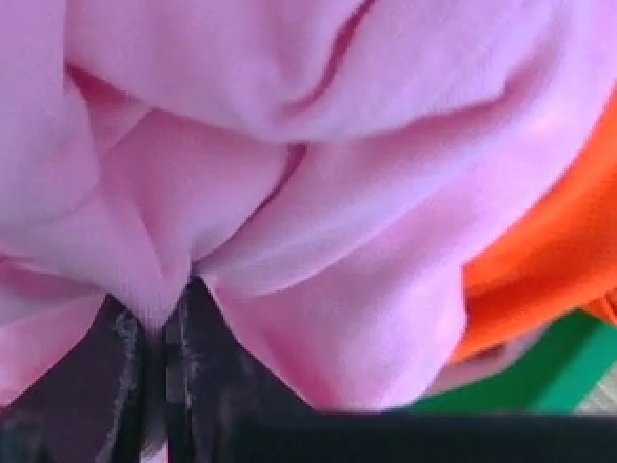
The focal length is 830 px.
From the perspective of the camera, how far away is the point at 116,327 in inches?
4.36

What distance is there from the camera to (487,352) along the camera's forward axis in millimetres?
207

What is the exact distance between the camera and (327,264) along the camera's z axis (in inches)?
5.40

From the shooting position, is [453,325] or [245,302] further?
[453,325]

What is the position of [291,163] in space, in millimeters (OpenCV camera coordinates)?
(-3, -10, 127)

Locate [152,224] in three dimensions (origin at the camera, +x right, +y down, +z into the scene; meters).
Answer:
(-0.024, -0.001, 0.124)

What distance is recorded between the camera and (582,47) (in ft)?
0.428

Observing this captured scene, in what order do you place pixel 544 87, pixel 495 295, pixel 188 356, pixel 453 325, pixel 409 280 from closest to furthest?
pixel 188 356
pixel 544 87
pixel 409 280
pixel 453 325
pixel 495 295

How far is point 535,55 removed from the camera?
12.2 centimetres

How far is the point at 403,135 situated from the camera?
121mm

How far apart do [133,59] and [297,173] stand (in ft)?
0.099

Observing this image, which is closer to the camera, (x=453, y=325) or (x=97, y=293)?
(x=97, y=293)

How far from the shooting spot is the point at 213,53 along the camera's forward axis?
0.111 m

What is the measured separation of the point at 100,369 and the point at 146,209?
34 millimetres

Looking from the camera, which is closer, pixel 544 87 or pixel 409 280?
pixel 544 87

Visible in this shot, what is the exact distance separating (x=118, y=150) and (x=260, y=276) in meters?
0.032

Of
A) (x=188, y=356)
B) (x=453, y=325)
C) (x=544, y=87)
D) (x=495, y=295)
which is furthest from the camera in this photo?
(x=495, y=295)

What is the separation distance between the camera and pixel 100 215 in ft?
0.384

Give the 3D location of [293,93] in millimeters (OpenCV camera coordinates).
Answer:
(-2, -19, 112)

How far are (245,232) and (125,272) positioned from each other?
0.81 inches

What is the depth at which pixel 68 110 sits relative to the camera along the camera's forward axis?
0.110 m

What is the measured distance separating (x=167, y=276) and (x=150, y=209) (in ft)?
0.035

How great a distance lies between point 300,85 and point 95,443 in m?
0.056
